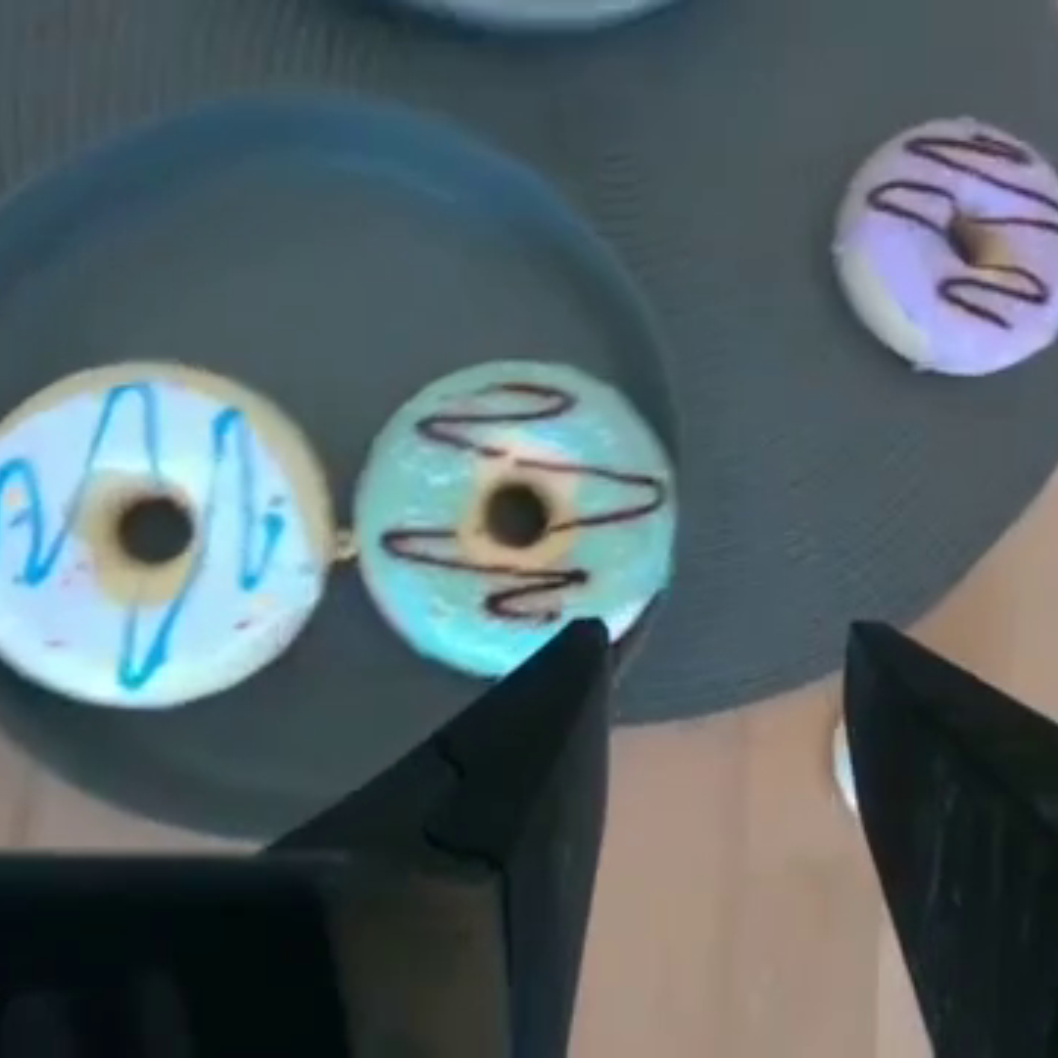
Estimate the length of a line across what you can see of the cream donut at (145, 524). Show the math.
Real size ≈ 7.7 cm
Opposite edges: (141, 365), (141, 706)
Size in the image = 706 - 365 = 341 px
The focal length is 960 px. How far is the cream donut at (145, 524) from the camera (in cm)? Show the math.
Distance from the camera = focal length · real size / size in the image = 960 · 7.7 / 341 = 21.7 cm
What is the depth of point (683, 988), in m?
0.264
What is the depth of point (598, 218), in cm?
29.1
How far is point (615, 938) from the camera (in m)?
0.261
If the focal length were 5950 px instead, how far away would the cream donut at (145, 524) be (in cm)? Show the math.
Distance from the camera = focal length · real size / size in the image = 5950 · 7.7 / 341 = 134.4 cm
